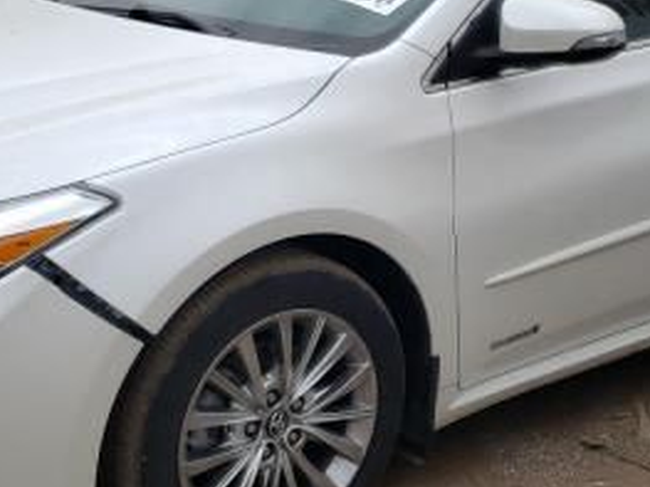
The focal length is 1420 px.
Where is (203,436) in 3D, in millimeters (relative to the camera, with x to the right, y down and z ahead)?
(-252, 400, 2953)

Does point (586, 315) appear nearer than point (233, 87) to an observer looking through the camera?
No

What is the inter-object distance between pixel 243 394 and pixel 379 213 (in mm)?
490

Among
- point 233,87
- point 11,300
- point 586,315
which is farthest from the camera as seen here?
point 586,315

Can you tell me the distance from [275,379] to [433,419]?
20.2 inches

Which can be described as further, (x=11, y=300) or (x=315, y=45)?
(x=315, y=45)

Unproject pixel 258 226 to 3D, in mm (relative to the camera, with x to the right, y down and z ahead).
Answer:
(-135, -35, 2877)

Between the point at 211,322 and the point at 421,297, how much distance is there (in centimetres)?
60

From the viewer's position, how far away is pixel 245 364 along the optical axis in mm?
2974

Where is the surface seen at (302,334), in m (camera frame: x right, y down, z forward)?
(-0.05, 0.20, 3.08)

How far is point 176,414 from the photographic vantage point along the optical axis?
2844 millimetres

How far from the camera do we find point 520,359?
356 cm

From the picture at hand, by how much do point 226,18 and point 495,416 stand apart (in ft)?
4.50

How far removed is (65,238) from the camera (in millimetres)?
2662

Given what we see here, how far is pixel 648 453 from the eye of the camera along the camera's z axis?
152 inches

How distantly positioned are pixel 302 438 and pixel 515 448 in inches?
35.8

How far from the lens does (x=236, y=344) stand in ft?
9.61

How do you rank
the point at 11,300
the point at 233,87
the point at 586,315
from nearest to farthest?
the point at 11,300, the point at 233,87, the point at 586,315

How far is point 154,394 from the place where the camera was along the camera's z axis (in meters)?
2.80

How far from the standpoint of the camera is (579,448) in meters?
3.85

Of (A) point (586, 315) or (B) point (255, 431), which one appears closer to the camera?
(B) point (255, 431)

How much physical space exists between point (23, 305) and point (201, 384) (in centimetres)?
44

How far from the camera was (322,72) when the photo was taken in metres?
3.15
